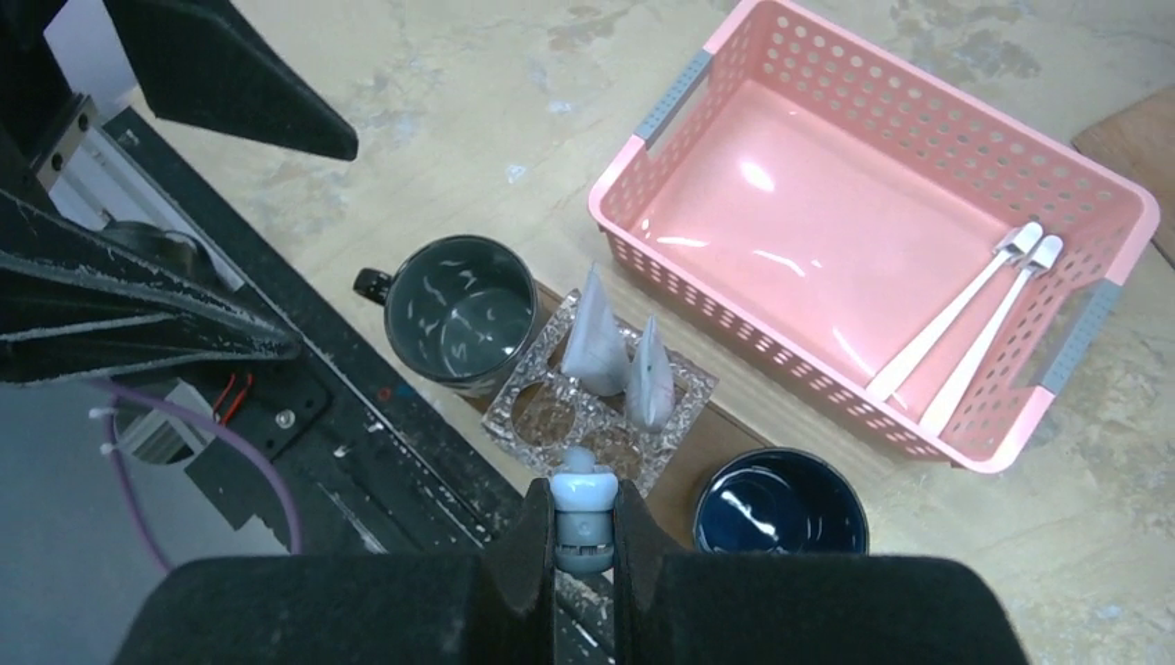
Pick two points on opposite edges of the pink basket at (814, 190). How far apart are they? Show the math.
Real size ≈ 29.7 cm
Edges: (650, 114), (1080, 357)
Apparent size = √((1080 − 650)² + (357 − 114)²) = 494 px
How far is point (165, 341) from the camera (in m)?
0.181
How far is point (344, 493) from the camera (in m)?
0.441
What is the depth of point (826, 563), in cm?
3.5
